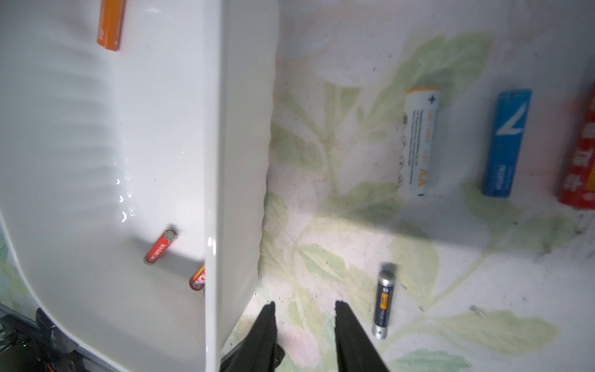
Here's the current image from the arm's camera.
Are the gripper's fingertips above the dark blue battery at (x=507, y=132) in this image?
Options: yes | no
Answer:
no
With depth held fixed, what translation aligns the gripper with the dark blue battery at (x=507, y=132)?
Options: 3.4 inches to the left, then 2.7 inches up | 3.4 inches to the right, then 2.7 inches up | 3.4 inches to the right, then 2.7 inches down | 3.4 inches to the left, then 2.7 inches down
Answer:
3.4 inches to the right, then 2.7 inches up
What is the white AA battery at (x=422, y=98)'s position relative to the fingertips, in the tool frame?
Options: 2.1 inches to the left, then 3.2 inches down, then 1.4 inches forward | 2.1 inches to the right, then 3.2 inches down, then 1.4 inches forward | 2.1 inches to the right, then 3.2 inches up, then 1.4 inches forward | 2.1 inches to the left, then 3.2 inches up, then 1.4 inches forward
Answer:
2.1 inches to the right, then 3.2 inches up, then 1.4 inches forward
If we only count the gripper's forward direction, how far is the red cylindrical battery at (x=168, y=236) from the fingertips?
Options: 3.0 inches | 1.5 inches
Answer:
3.0 inches
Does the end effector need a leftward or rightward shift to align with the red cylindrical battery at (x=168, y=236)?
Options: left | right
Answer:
left
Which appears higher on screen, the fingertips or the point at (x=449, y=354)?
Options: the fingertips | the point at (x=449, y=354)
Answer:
the fingertips
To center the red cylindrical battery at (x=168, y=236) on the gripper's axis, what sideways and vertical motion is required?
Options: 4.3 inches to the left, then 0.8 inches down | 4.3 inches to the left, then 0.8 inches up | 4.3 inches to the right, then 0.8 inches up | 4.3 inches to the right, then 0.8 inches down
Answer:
4.3 inches to the left, then 0.8 inches down
